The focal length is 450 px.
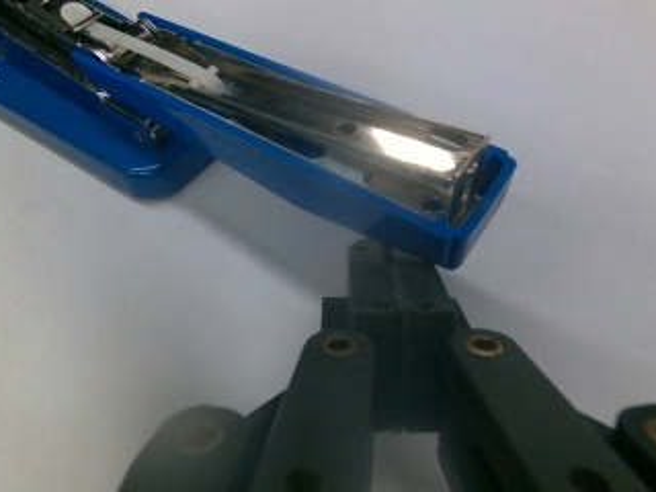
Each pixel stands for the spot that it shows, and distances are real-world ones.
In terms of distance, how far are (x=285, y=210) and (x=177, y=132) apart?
3.5 centimetres

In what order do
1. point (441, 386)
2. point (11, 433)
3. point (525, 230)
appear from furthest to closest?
1. point (525, 230)
2. point (11, 433)
3. point (441, 386)

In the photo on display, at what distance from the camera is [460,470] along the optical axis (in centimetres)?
6.6

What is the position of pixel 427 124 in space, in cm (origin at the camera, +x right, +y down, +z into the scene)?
(2.0, -2.4, 8.7)

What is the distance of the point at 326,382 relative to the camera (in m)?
0.06

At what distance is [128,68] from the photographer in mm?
117

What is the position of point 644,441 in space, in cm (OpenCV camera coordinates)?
(3.7, 2.3, 5.1)

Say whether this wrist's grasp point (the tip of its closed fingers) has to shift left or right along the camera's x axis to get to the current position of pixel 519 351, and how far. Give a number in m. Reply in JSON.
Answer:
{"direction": "right", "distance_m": 0.016}

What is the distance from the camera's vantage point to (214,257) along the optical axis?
122 mm

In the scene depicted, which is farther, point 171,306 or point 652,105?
point 652,105

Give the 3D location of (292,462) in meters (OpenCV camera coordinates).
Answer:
(-0.004, 0.023, 0.048)

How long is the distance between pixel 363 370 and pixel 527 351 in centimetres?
6.1

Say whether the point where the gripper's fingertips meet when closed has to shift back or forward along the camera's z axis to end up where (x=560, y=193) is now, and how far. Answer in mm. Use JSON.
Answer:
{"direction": "forward", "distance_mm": 18}

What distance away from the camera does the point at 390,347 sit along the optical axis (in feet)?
0.25

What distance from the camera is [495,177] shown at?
0.267 feet

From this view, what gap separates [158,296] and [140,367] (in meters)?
0.02

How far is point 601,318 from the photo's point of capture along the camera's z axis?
4.30 inches

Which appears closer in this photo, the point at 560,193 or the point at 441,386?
the point at 441,386

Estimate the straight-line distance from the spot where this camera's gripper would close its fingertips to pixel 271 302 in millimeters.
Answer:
28

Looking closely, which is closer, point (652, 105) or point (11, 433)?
point (11, 433)

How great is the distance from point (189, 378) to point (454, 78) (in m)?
0.13

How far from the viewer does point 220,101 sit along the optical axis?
0.10m

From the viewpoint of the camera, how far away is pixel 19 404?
0.338 feet

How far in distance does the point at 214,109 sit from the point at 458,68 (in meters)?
0.10

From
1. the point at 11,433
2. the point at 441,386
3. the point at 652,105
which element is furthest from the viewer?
the point at 652,105

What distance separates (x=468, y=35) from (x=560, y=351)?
126 millimetres

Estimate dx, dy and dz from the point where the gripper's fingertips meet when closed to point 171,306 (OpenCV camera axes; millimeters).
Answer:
(-53, 9, 3)
